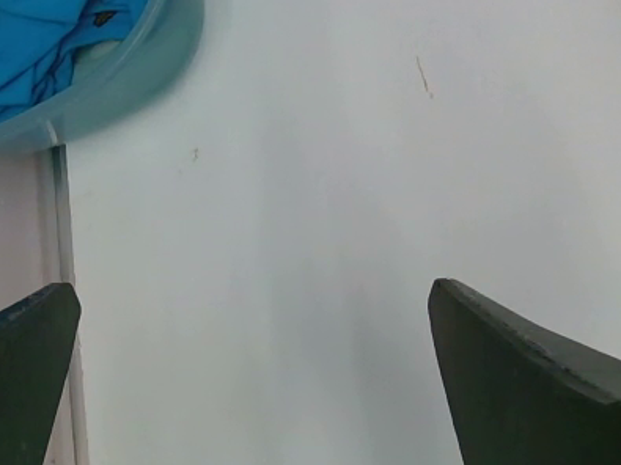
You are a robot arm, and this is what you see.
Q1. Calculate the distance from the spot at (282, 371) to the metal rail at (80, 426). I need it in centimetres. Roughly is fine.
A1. Around 15 centimeters

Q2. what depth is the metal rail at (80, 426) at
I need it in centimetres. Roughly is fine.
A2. Around 37 centimeters

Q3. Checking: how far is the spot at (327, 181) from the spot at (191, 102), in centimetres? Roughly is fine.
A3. Around 11 centimeters

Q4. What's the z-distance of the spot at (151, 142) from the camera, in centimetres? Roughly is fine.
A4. Around 38 centimeters

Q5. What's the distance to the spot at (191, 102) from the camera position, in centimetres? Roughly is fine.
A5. Around 37 centimeters

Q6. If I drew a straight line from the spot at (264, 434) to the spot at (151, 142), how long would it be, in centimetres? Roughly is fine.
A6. Around 19 centimeters

